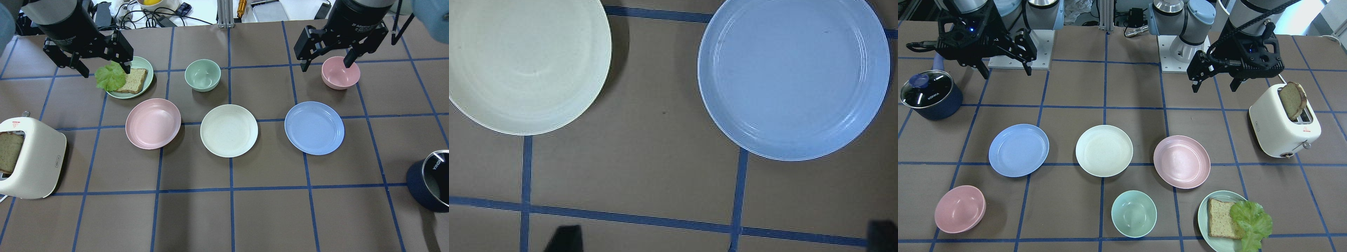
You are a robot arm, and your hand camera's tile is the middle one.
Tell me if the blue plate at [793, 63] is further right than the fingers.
Yes.

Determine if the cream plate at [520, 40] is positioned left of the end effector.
Yes.

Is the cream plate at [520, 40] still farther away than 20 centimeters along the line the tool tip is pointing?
Yes.

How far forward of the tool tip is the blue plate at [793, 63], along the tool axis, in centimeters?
~35.3 centimeters.

